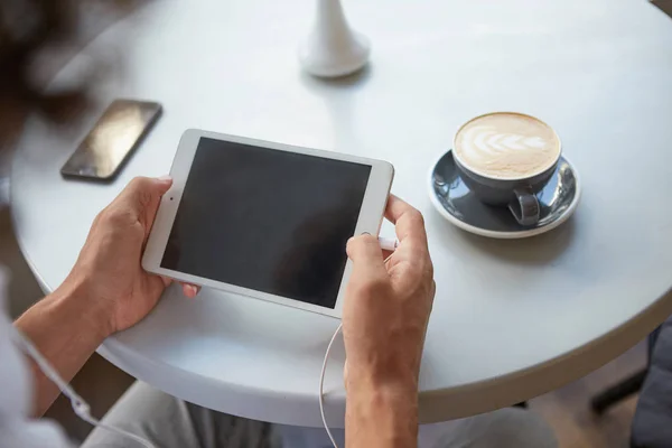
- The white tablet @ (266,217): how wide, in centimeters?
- 14.6 centimetres
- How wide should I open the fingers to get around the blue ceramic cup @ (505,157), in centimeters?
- 9.7 centimetres
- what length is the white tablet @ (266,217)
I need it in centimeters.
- 20.8 centimetres
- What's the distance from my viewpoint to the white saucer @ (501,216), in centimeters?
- 91.7 centimetres
